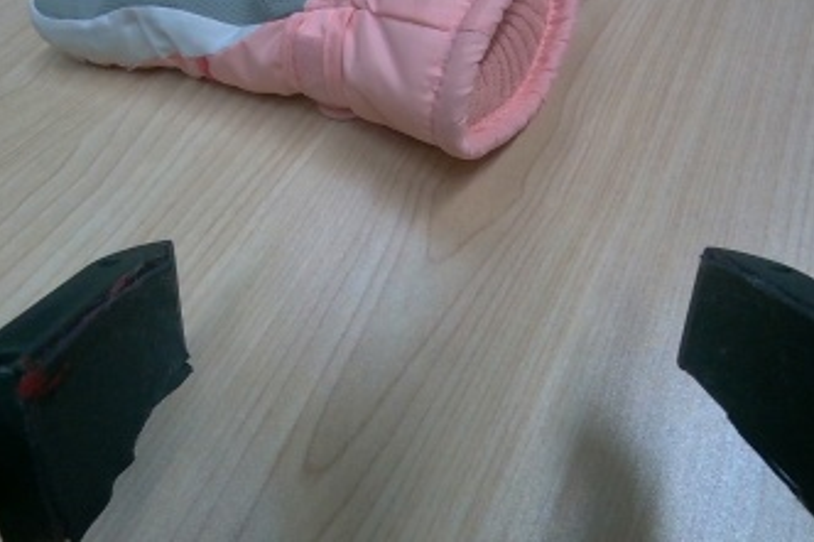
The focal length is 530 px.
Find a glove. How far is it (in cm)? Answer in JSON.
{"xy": [415, 38], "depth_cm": 13.3}
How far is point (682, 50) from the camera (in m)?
0.176
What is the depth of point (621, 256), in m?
0.135
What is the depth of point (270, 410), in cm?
12.2
